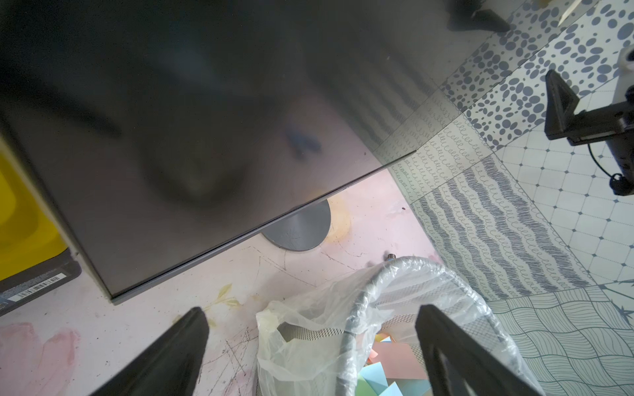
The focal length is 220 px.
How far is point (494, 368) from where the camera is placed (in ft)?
0.202

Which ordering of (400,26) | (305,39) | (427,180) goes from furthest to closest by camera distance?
(427,180)
(400,26)
(305,39)

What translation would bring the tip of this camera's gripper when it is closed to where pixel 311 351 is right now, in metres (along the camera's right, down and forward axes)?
(-0.001, 0.064, 0.075)

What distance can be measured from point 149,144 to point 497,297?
91.4 cm

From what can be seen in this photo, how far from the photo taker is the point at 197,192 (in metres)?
0.109

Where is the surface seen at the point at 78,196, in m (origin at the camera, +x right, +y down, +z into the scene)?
(-0.073, 0.001, 0.069)

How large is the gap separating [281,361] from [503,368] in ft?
0.561

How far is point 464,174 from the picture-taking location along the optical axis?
690 mm

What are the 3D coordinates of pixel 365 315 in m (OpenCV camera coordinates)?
(0.040, 0.089, 0.171)

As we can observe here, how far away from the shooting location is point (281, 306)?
0.217 metres

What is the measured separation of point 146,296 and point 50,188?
341 millimetres

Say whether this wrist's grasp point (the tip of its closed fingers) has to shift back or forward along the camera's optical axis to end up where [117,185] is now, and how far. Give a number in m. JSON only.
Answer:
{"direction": "back", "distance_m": 0.021}

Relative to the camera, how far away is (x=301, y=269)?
457mm

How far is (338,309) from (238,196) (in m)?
0.117

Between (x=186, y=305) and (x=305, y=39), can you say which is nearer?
(x=305, y=39)

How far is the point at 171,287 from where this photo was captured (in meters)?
0.340

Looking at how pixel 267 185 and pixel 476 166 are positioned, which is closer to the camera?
pixel 267 185

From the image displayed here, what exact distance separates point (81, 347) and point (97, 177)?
348 mm

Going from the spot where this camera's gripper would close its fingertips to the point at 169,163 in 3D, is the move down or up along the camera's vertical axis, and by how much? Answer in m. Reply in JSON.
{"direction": "up", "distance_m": 0.060}

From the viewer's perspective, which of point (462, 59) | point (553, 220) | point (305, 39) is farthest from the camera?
point (553, 220)

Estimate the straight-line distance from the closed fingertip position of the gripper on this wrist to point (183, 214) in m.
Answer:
0.083

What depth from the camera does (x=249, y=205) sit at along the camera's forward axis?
0.172 meters

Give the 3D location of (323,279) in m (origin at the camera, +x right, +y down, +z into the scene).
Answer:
(0.023, 0.169, 0.467)

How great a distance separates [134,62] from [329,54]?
62 mm

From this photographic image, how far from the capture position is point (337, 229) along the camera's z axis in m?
0.550

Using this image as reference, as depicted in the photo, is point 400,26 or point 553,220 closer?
point 400,26

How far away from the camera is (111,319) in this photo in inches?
11.56
